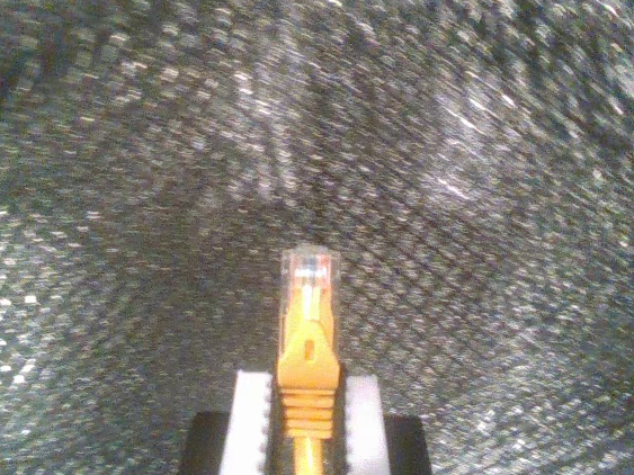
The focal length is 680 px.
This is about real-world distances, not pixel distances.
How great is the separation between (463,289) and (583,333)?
57mm

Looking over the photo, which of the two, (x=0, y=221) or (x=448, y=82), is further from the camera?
(x=0, y=221)

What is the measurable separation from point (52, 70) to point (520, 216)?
0.743 ft

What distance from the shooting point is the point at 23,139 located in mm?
329

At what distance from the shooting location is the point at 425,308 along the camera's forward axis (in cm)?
31.7

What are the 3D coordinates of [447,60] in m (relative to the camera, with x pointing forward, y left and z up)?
(0.306, -0.058, 0.079)

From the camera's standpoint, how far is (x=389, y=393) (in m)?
0.320

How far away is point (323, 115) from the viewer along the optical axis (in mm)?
314

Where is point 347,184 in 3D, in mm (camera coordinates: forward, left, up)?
(316, -14, 25)

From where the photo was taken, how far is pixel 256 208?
1.053 feet

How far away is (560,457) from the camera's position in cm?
31.4

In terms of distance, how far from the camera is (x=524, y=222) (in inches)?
12.21

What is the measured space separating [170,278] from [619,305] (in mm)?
206

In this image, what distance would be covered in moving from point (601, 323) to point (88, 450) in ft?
0.821

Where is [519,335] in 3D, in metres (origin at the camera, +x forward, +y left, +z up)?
(0.314, -0.092, -0.045)

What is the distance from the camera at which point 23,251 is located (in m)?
0.334

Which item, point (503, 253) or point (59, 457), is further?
point (59, 457)

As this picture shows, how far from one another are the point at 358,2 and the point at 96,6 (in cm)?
12.0

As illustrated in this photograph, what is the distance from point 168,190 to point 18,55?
0.094 metres

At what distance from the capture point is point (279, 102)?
1.035ft
